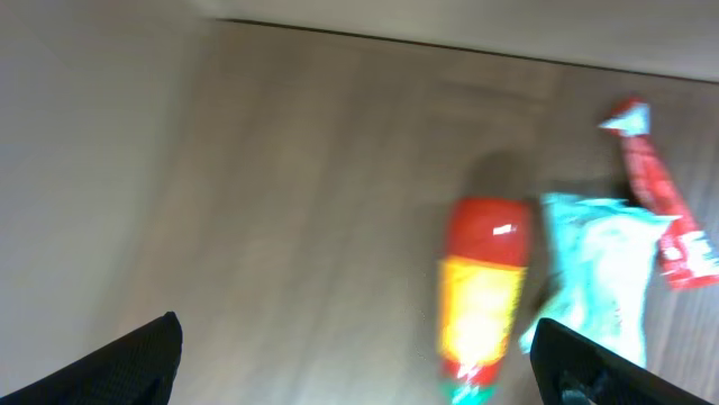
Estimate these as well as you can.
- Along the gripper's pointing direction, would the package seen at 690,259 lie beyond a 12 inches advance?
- Nope
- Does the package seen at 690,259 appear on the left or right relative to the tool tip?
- Right
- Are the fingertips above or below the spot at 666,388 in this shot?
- Above
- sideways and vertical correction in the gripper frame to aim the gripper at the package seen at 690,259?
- Right: 10.1 inches and down: 3.3 inches
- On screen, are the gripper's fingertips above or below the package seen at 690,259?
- Below
